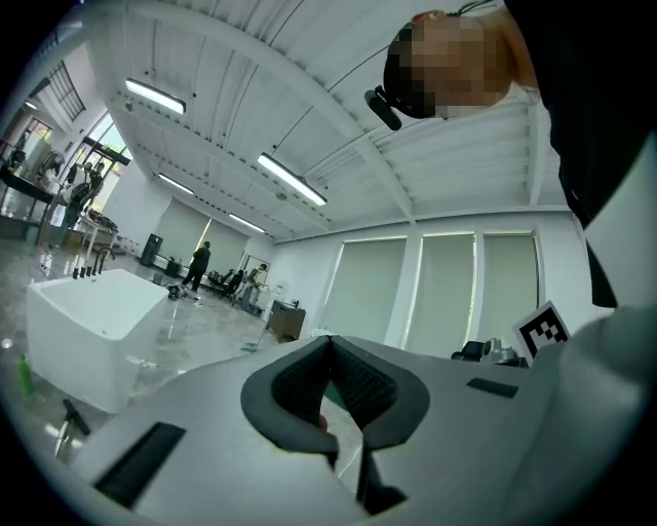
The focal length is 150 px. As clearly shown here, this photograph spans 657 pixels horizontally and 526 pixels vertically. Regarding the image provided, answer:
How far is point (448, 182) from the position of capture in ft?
5.291

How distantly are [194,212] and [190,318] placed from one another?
165.58 inches

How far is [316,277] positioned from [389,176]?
268.3 centimetres

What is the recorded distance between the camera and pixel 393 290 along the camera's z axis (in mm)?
2424

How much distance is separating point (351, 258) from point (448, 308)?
2.059 meters

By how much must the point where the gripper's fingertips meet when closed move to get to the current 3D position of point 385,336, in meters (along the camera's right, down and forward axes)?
(0.822, 1.048, 1.985)

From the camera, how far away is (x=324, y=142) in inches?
65.79

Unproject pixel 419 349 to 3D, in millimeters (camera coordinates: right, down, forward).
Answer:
(1255, 1225, 1822)

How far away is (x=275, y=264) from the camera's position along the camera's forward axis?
5462 millimetres

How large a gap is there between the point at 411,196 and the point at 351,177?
0.965 metres

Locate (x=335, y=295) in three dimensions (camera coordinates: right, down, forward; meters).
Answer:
(0.127, 0.711, 3.255)

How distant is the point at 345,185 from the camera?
2362 mm

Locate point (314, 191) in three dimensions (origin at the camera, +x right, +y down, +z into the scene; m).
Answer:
(-0.222, -1.078, 2.254)

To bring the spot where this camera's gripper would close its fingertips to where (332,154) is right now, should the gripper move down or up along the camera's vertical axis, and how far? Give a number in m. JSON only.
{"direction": "up", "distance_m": 1.288}

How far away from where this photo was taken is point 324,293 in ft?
11.178

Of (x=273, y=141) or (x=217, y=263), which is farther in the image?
(x=217, y=263)

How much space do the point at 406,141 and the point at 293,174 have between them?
4.941 feet

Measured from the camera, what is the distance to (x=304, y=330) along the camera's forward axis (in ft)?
10.889

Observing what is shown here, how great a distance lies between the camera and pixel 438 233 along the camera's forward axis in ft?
7.029

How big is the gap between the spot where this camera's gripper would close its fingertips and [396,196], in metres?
2.270

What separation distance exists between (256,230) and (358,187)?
4078 mm

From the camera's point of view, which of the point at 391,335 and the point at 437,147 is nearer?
the point at 437,147

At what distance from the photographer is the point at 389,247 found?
2.773m

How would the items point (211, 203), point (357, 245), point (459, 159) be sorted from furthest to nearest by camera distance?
point (211, 203) → point (357, 245) → point (459, 159)

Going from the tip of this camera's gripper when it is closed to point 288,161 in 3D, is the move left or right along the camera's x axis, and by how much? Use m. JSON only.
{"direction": "left", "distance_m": 0.634}

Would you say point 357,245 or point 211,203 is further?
point 211,203

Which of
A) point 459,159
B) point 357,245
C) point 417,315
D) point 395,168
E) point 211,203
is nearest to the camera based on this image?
point 459,159
